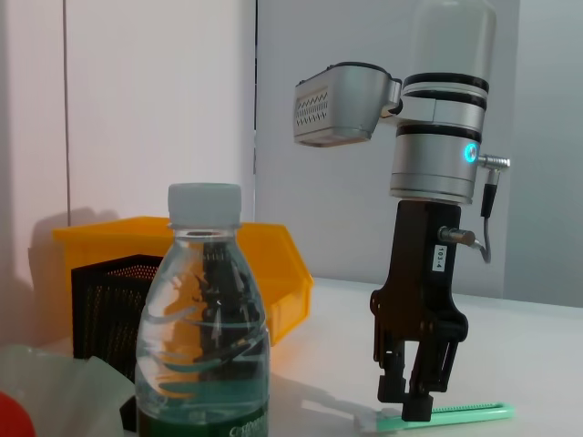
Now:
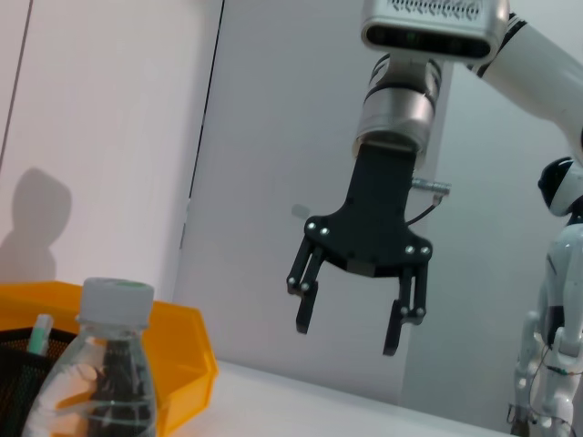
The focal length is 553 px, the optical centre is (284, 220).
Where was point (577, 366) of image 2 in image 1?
out of view
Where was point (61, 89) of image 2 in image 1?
[110, 19]
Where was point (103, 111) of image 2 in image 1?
[155, 37]
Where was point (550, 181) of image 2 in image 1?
out of view
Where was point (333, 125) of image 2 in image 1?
[396, 11]
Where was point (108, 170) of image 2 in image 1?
[171, 99]
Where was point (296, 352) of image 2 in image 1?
[387, 258]
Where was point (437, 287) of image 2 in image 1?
[524, 179]
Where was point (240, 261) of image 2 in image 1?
[316, 175]
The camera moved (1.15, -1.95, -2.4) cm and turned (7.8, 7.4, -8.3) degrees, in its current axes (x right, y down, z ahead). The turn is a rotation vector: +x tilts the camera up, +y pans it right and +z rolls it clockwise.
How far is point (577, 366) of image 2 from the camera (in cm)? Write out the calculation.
Same point in image 1: out of view, so can't triangulate
Depth by eye ≈ 170.7 cm
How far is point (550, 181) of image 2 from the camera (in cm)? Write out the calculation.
Same point in image 1: out of view, so can't triangulate
Depth by eye ≈ 208.9 cm
